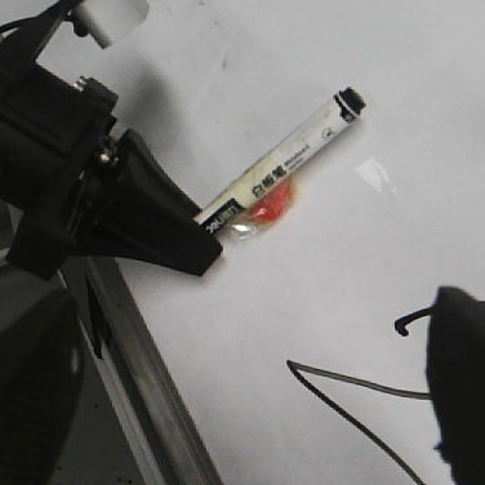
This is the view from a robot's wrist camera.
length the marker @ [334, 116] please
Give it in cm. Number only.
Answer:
10.3
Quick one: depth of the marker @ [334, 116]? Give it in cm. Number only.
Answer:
30.7
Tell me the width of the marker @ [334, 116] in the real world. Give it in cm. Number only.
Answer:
1.5
